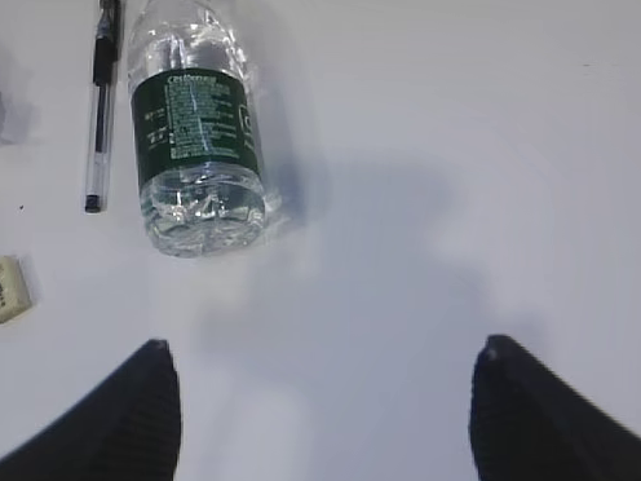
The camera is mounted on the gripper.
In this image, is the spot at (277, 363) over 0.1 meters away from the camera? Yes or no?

yes

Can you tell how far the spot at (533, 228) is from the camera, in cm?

31.0 centimeters

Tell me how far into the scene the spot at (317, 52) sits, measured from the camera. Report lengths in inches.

14.4 inches

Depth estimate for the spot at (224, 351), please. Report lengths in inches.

12.9 inches

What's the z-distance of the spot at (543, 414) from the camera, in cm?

8.8 centimeters

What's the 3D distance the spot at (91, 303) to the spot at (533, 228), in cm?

23.8 centimeters

